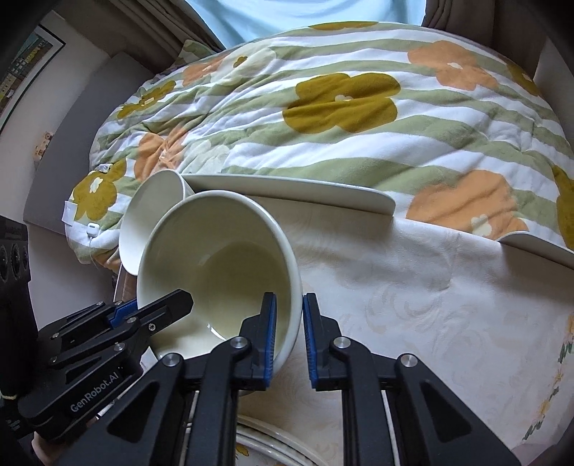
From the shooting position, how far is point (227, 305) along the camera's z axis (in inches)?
6.17

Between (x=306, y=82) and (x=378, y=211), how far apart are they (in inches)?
19.86

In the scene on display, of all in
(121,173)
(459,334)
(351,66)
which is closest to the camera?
(459,334)

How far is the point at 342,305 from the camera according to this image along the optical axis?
0.161 m

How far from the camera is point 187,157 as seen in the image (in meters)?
0.568

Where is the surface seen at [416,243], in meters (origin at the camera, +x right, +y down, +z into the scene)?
(0.098, -0.001, 0.147)

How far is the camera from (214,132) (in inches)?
21.83

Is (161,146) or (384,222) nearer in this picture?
(384,222)

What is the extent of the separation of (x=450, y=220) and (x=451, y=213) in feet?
0.052

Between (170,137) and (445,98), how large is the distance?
2.778 ft

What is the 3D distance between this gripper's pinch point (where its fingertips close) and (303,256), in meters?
0.058

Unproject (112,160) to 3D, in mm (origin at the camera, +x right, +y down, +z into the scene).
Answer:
(-699, -337, 626)

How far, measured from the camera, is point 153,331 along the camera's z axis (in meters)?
0.110

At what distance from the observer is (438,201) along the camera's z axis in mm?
313

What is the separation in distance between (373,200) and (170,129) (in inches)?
31.27

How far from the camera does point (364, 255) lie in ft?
0.529

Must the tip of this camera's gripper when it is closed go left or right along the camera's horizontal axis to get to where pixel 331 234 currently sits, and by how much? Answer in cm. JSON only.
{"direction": "right", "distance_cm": 3.4}

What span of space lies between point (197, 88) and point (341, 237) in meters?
0.797

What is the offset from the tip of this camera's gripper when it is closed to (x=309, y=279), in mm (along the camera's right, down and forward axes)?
(16, -9, 45)

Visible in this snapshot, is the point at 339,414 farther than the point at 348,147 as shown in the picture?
No

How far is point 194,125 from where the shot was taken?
0.608m

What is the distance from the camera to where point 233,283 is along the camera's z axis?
15.5cm

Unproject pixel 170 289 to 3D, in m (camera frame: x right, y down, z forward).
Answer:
(-0.084, 0.032, 0.141)

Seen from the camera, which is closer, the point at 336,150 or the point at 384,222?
the point at 384,222

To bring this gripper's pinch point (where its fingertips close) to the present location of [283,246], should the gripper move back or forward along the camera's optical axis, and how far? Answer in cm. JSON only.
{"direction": "back", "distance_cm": 3.5}

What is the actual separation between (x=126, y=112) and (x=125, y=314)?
1016 mm

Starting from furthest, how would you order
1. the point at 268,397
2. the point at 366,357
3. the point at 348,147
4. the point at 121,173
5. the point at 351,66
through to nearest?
the point at 121,173, the point at 351,66, the point at 348,147, the point at 268,397, the point at 366,357
